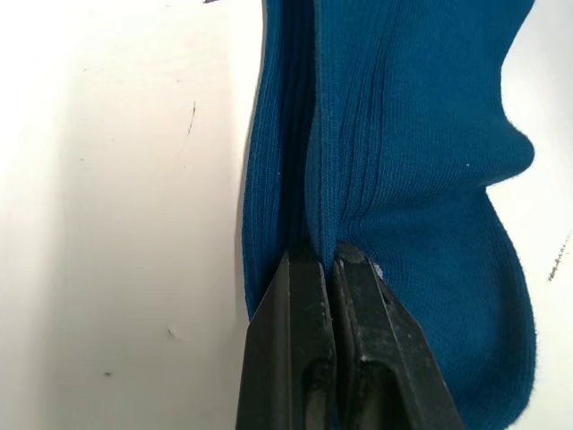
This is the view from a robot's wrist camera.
### Tell me how far into the scene point (371, 229) sits, measured from the camera. Roughly is fine.
~100 mm.

### Identify the one closer to the camera: point (416, 163) or point (298, 304).
Point (298, 304).

### How far away does point (59, 74) sit from the point where this was shot? Roughly is fine.
~103 mm.

### From the camera, how far is point (483, 299)? Roughly is fine.
~106 mm.

